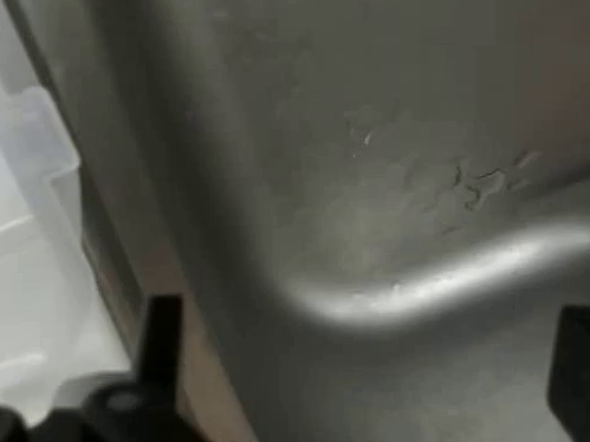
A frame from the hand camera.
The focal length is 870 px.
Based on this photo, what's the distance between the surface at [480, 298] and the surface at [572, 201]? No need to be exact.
77 mm.

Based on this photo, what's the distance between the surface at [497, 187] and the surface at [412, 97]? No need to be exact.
79 mm.

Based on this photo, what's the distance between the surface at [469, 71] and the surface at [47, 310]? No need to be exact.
289 mm.

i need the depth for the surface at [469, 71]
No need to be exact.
474 mm.

